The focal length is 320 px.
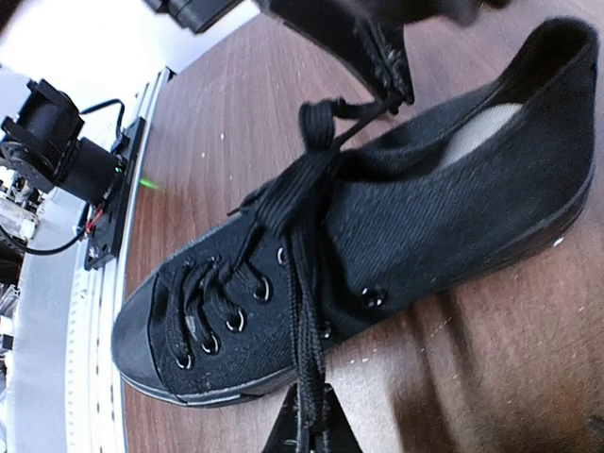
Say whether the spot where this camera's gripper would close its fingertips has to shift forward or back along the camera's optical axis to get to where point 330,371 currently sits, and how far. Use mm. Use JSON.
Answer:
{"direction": "forward", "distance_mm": 39}

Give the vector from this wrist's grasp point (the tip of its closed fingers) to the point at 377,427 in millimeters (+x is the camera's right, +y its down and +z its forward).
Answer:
(27, 28, 18)

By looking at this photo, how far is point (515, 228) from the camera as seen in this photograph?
0.079 meters

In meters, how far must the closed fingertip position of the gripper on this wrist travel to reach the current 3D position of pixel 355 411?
0.040

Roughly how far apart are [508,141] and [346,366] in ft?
0.352

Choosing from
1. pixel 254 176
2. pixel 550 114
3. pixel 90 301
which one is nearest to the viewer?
pixel 550 114

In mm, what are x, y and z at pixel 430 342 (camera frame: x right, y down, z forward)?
(49, 46, 115)

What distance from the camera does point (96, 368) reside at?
0.226 metres

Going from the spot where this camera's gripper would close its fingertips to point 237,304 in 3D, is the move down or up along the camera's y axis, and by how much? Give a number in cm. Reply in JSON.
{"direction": "up", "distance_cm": 2.5}

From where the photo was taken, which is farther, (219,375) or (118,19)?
(118,19)

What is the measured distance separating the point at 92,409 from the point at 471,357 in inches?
11.79

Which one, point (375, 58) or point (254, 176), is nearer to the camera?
point (375, 58)

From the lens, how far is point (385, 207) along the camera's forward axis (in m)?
0.082

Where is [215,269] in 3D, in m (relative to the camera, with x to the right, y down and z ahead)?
(-0.038, 0.019, 0.129)

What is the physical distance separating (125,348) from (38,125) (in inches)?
9.04

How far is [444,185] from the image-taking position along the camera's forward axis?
75 millimetres

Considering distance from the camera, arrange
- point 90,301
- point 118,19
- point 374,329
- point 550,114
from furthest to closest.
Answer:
point 118,19 → point 90,301 → point 374,329 → point 550,114

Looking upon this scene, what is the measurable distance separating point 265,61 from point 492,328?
0.886 feet

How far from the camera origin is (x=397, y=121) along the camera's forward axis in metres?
0.163

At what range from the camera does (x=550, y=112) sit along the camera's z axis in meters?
0.062

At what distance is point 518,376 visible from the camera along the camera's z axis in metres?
0.091

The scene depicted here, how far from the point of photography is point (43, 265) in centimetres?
42.0

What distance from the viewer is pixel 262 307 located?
0.107 meters

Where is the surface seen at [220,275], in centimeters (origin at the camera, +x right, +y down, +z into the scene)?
(-3.4, 2.0, 12.4)

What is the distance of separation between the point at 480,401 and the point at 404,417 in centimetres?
3.1

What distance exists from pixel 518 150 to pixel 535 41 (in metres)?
0.038

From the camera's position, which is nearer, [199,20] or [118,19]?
[199,20]
